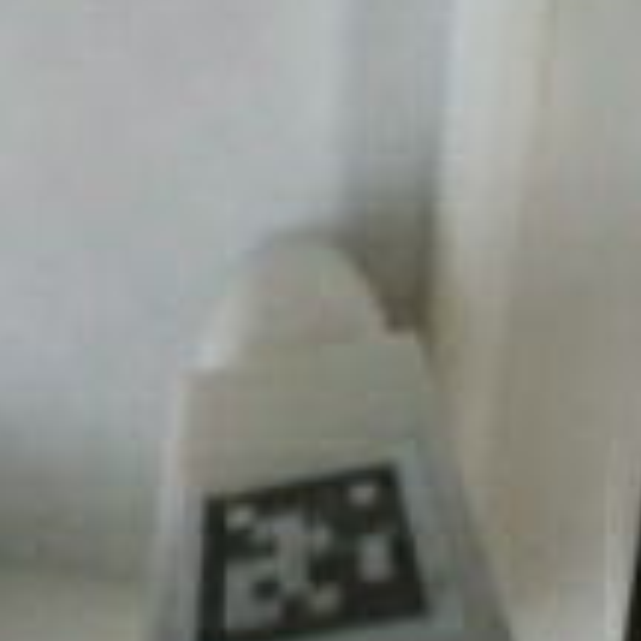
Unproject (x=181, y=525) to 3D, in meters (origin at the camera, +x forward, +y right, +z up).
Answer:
(0.093, -0.014, -0.012)

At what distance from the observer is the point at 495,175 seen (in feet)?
0.401

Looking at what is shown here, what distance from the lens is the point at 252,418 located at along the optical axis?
109mm

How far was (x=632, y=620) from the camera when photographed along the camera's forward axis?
16.3 cm

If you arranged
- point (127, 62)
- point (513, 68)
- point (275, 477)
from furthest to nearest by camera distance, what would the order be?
point (127, 62)
point (513, 68)
point (275, 477)

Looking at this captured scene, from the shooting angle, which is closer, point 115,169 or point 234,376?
point 234,376

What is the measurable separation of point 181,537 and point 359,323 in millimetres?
49

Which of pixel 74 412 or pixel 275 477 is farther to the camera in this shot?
pixel 74 412

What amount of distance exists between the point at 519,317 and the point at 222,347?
1.65 inches

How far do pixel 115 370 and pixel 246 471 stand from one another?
0.179 ft

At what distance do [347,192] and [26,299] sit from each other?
0.051m

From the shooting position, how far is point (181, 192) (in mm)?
144

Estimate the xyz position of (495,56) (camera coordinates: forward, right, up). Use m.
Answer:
(0.120, 0.022, 0.019)

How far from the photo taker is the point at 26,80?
140 millimetres

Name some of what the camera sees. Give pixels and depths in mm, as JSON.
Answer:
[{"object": "leg", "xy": [323, 608], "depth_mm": 81}]

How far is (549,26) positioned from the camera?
12.0 cm

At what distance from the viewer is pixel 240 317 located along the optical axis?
13.5 cm

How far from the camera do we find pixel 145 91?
0.465 ft
